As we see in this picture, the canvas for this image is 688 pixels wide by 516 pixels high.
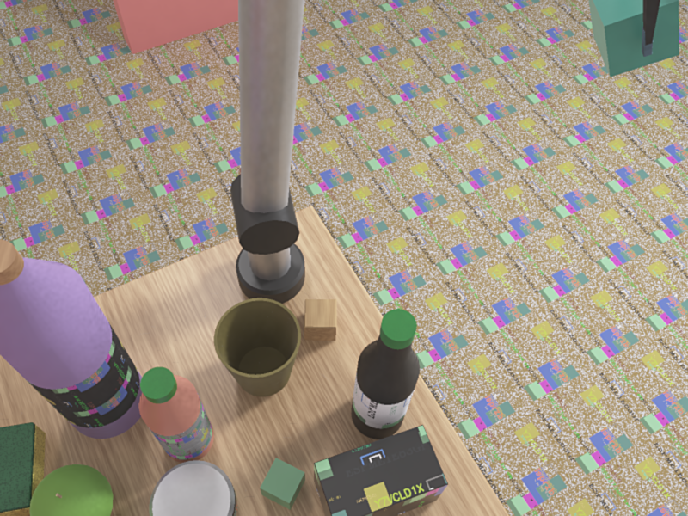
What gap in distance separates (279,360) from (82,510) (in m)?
0.258

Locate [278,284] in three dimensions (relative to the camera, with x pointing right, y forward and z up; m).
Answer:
(-0.079, 0.799, -0.031)

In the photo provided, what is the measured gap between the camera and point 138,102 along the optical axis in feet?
7.378

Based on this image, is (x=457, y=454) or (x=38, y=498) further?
(x=457, y=454)

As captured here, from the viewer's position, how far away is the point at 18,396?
752 millimetres

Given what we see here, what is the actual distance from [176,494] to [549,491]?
1.221 m

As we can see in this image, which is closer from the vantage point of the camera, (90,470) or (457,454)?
(90,470)

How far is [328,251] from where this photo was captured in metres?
0.867

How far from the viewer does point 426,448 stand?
0.660 metres

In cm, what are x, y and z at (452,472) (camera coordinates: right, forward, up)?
(11.8, 72.5, -23.3)

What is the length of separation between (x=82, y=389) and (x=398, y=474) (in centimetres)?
30.9

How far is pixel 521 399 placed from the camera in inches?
68.99

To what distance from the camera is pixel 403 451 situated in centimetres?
65.7

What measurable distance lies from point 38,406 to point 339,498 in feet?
1.189

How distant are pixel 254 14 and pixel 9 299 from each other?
28.1 centimetres

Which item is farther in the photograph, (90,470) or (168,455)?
(168,455)

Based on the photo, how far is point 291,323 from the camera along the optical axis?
71.9cm

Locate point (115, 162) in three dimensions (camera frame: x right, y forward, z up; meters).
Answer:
(-0.723, 2.112, 0.301)

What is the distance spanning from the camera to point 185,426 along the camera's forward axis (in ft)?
2.066

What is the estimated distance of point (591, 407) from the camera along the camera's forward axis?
68.83 inches

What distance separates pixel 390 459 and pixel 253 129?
0.342 m
